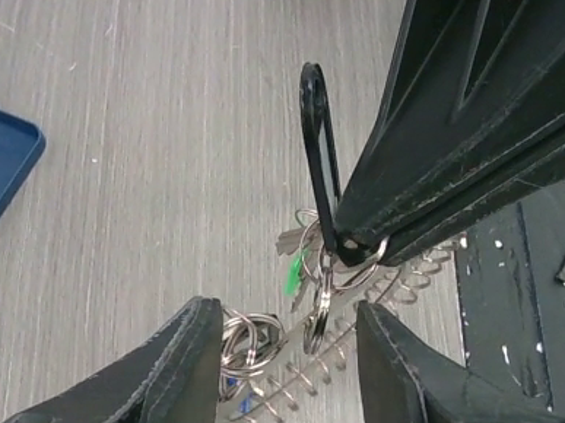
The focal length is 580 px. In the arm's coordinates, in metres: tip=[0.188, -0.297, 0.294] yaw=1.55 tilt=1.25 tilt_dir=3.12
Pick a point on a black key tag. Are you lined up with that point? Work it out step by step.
Black key tag: pixel (314, 98)
Going straight down, the gripper lands at: (285, 409)
Offset right in the picture ≈ 0.004 m
Offset up in the picture ≈ 0.032 m
Picture right, in the arm's axes = (cos(yaw), sin(yaw)) = (cos(1.55), sin(1.55)) = (0.021, 1.000)
Picture up, in the arm's axes = (-sin(yaw), cos(yaw)) = (-1.000, 0.021)
Move = offset right × picture right + offset up × picture up = 0.004 × (0.021, 1.000) + 0.032 × (-1.000, 0.021) = (-0.032, 0.005) m
New position = tip + move = (0.188, -0.297) + (-0.032, 0.005) = (0.156, -0.292) m
Length of the move = √((-0.032)² + 0.005²) = 0.032 m
Lined up (within 0.02 m)? 0.032 ≥ 0.02, so no
